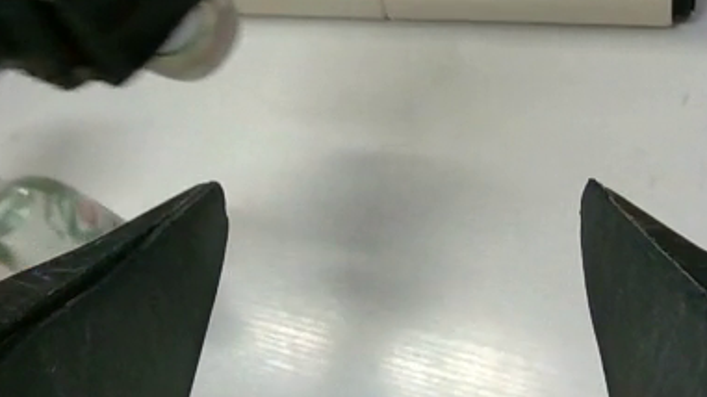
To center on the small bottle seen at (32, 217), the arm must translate left.
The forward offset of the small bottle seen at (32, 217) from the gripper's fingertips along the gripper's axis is 15.7 centimetres.
